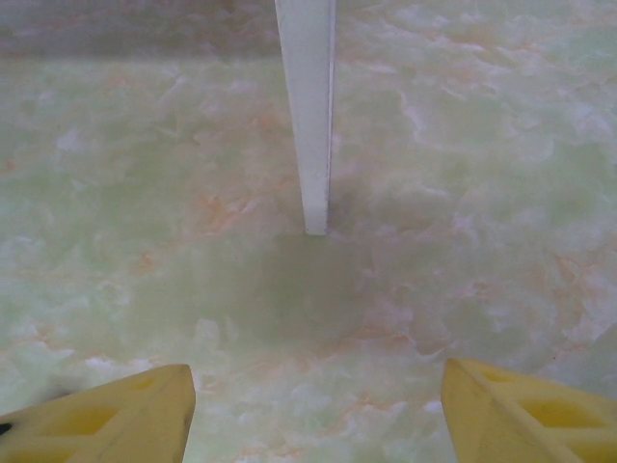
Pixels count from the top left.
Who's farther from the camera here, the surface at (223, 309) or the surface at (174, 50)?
surface at (174, 50)
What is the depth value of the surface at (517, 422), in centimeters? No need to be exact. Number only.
6
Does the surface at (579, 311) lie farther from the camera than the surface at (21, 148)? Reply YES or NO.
NO
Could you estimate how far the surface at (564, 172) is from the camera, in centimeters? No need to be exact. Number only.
23
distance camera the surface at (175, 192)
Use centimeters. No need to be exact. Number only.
23
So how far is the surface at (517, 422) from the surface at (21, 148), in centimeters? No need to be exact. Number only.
31
